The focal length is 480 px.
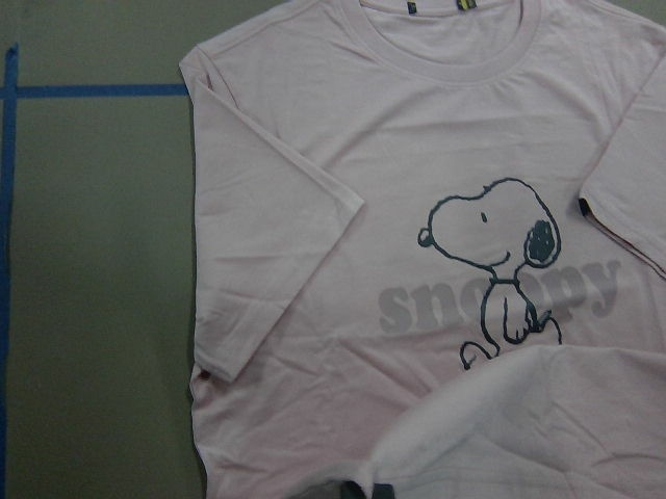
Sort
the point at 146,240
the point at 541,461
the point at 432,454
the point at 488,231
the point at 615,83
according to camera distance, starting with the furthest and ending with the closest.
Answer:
the point at 615,83 > the point at 488,231 > the point at 146,240 > the point at 541,461 > the point at 432,454

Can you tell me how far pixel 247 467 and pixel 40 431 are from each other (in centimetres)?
14.8

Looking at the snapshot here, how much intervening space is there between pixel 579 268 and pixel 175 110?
14.02 inches

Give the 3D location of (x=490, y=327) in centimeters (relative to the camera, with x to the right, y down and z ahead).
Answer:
(12.5, 6.0, 38.7)

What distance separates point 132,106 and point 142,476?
0.281 m

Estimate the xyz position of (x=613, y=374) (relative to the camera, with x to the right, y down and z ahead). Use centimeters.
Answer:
(21.5, 9.4, 37.1)

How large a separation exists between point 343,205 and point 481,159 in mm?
125

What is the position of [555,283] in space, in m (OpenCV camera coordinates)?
(0.182, 0.026, 0.398)

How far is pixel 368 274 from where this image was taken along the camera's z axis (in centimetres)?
38.2

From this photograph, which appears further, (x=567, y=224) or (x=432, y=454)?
(x=567, y=224)

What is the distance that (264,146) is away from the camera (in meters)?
0.390

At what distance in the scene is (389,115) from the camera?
1.338ft

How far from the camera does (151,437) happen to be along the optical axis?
1.138 ft

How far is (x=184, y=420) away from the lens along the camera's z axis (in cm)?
35.2

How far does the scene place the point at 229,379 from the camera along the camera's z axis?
0.359 m

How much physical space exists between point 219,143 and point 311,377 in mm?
198

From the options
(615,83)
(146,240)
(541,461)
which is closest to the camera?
(541,461)

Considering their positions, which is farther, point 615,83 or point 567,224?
point 615,83

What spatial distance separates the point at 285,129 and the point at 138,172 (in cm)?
12.1

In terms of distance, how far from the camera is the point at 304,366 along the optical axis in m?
0.366

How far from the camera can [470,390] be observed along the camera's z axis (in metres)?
0.286

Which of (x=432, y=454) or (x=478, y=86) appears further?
(x=478, y=86)

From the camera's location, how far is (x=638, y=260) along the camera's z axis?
0.409 m
